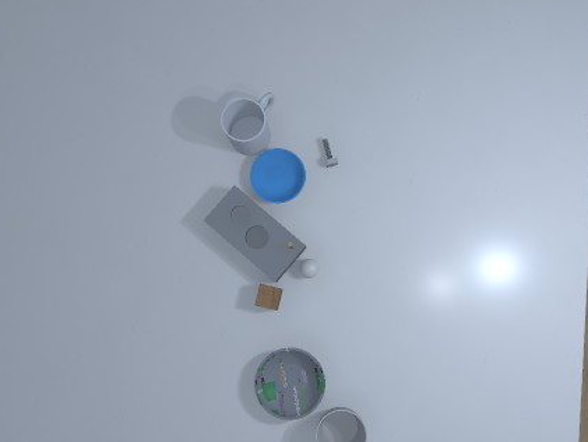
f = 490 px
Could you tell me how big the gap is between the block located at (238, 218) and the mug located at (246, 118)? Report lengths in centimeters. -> 7 cm.
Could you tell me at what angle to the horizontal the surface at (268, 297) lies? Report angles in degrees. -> 0 degrees.
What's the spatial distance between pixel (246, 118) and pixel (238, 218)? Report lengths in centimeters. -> 19 cm.
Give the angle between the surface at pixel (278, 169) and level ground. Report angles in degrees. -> 2 degrees.
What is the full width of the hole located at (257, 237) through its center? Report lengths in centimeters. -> 4 cm.
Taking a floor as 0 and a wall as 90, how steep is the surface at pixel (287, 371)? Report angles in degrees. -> 2 degrees.
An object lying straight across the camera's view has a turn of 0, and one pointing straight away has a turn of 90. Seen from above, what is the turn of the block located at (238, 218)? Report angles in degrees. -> 41 degrees.
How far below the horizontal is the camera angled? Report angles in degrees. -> 81 degrees.
